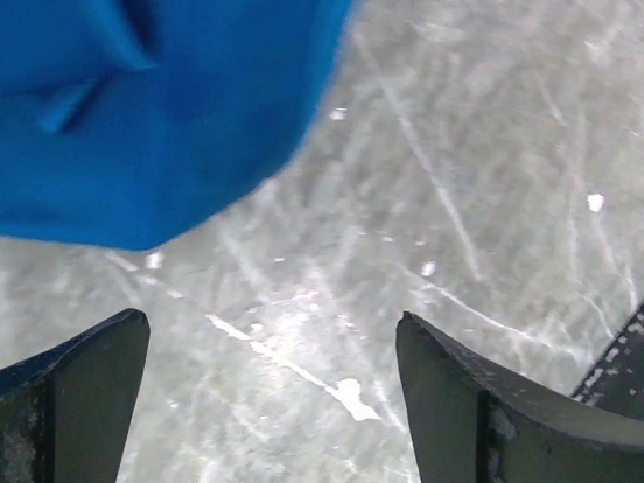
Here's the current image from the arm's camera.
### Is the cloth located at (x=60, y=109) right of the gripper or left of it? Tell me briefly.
Left.

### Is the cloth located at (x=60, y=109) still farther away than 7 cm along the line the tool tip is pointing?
Yes.

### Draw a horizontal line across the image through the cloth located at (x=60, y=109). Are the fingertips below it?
Yes.

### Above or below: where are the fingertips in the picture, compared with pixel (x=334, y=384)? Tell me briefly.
The fingertips appear above pixel (x=334, y=384) in the picture.

